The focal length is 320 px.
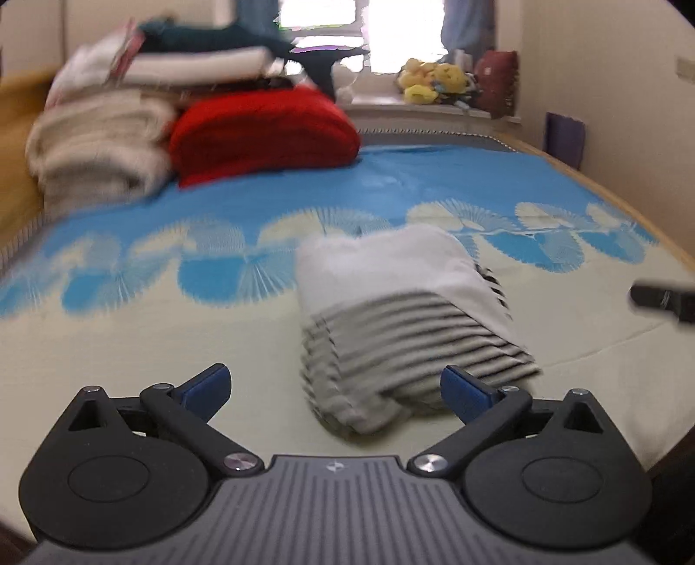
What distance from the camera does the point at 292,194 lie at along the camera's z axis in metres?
0.798

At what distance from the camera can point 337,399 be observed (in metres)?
0.284

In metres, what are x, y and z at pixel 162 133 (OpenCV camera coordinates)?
(-0.542, -0.479, 0.802)

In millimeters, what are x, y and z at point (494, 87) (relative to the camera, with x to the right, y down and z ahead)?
(783, -1020, 1259)

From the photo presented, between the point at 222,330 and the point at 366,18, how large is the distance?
2.321 metres

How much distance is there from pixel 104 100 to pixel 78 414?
112.1 cm

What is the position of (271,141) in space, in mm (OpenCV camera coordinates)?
(-195, -429, 854)

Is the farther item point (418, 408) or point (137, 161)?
point (137, 161)

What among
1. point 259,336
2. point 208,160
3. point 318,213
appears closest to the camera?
point 259,336

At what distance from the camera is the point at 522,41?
106.2 cm

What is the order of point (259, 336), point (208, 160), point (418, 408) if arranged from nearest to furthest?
point (418, 408), point (259, 336), point (208, 160)

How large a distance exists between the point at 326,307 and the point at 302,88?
889mm

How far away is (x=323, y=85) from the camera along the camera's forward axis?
3.186 ft

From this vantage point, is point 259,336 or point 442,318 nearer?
point 442,318

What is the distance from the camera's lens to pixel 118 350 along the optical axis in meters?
0.388

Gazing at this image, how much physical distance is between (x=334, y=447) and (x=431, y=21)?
8.324 feet

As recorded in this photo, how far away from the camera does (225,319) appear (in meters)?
0.443

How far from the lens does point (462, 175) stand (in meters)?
0.903

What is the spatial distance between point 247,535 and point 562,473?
6.2 centimetres

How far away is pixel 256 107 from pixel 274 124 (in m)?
0.074

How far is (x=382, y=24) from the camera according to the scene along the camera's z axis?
1678mm

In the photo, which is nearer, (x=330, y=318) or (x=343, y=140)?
(x=330, y=318)

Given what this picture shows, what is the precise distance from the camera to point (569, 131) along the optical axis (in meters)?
1.106
